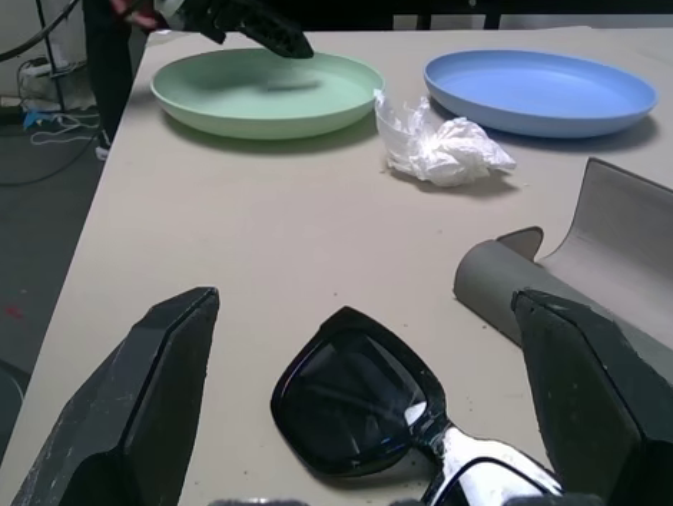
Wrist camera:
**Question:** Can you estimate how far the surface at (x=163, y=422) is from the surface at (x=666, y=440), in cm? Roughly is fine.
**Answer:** Roughly 7 cm in a straight line.

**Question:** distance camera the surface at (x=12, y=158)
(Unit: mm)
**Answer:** Somewhere near 2030 mm.

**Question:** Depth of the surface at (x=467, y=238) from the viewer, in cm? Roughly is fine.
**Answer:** The camera is 31 cm from the surface at (x=467, y=238).

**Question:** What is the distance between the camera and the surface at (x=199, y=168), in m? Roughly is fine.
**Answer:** 0.36 m or so.

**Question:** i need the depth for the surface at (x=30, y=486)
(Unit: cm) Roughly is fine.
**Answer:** The depth is 7 cm.

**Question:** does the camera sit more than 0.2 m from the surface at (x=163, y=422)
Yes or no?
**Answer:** no

